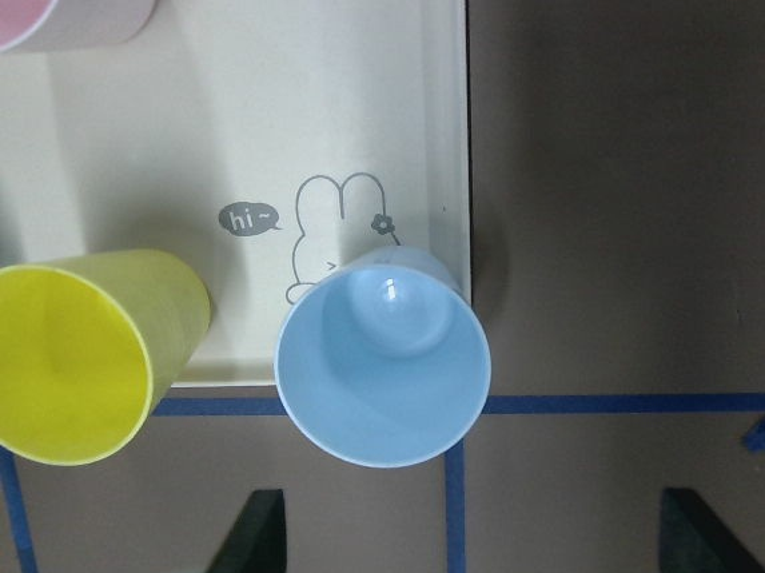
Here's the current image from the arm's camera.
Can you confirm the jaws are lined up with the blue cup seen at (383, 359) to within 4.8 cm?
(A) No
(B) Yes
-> B
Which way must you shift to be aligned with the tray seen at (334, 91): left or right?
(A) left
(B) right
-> A
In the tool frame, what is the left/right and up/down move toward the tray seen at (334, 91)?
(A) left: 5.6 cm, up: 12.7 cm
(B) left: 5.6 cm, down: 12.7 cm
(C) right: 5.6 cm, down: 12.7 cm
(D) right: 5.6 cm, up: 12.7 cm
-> A
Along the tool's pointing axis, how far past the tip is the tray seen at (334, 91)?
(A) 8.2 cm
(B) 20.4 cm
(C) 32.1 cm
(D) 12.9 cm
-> D
